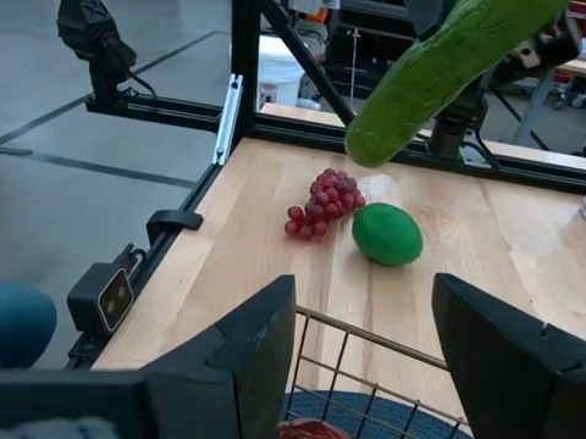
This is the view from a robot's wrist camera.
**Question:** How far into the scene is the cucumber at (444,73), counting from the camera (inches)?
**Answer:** Roughly 7.0 inches.

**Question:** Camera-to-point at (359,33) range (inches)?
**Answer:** It's 141.5 inches away.

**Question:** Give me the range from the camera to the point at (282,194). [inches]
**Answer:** Looks like 22.4 inches.

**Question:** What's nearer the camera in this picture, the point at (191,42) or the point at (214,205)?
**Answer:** The point at (214,205), I think.

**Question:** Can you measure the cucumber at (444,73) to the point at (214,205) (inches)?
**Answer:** I get 15.6 inches.

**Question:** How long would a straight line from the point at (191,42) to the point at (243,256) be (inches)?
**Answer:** The distance is about 162.6 inches.

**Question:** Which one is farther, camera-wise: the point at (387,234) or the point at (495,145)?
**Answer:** That would be the point at (495,145).

